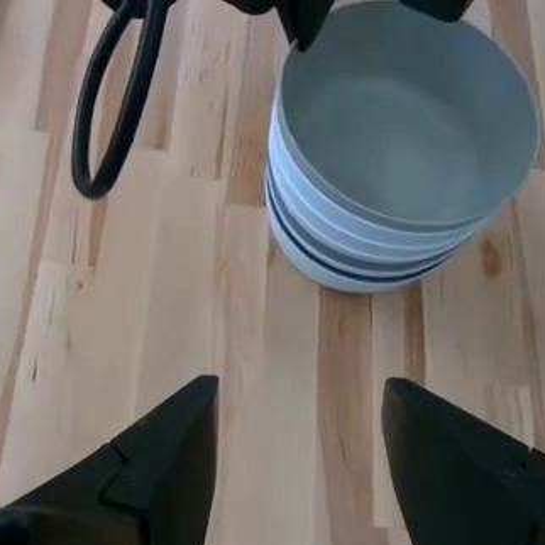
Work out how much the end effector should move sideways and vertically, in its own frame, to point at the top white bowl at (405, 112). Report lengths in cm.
right 8.8 cm, then up 5.4 cm
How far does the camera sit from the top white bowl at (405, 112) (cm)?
37.3 cm
